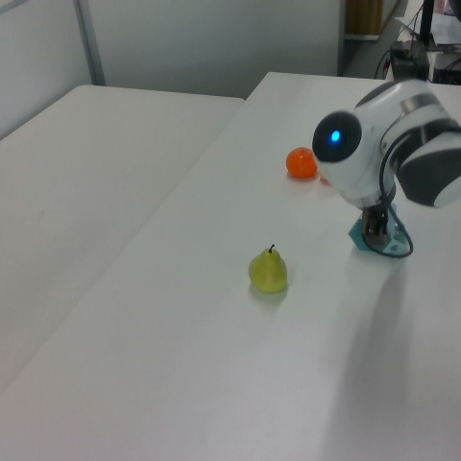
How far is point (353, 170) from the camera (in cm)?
76.8
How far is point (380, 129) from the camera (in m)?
0.758
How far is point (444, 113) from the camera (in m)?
0.758
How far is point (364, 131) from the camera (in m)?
0.741
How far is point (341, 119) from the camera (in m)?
0.753
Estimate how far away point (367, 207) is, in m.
0.923
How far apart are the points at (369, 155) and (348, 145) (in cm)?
3.9
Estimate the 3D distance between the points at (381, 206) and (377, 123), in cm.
20.6
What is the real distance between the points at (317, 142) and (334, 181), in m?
0.069
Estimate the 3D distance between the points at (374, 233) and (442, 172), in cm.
25.4
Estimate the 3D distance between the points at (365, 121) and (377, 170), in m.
0.088
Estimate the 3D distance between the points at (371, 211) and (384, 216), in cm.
5.0
